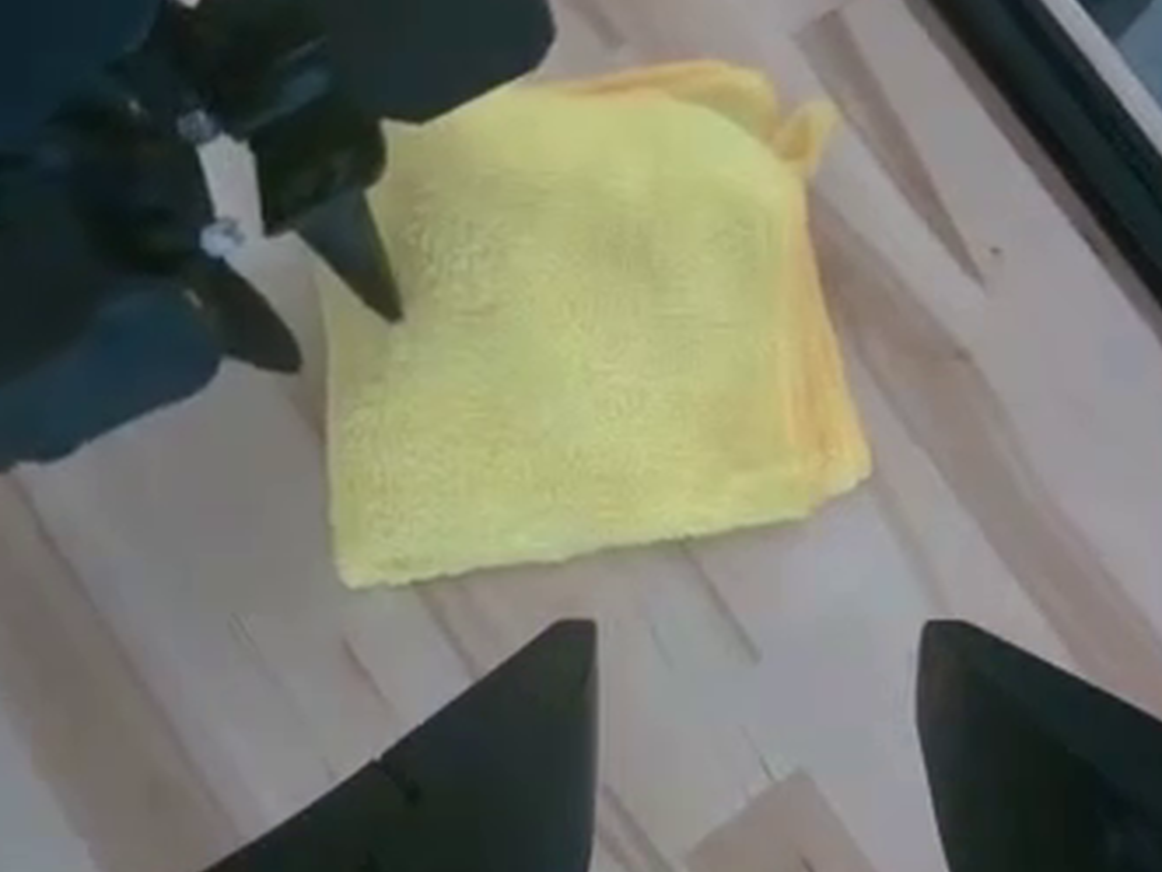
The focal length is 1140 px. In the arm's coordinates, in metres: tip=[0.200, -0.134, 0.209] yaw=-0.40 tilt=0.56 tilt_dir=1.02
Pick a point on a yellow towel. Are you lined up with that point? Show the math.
Yellow towel: at (596, 404)
Spot straight below the gripper: (613, 681)
Gap right in the picture ≈ -0.007 m
Gap up in the picture ≈ 0.076 m
Picture right, in the arm's axes = (cos(yaw), sin(yaw)) = (cos(-0.40), sin(-0.40)) = (0.921, -0.389)
Picture up, in the arm's axes = (-sin(yaw), cos(yaw)) = (0.389, 0.921)
Move = gap right × picture right + gap up × picture up = -0.007 × (0.921, -0.389) + 0.076 × (0.389, 0.921) = (0.023, 0.073) m
New position = tip + move = (0.200, -0.134) + (0.023, 0.073) = (0.223, -0.061) m
Length of the move = √(0.023² + 0.073²) = 0.077 m
Lined up (within 0.02 m)? 0.077 ≥ 0.02, so no
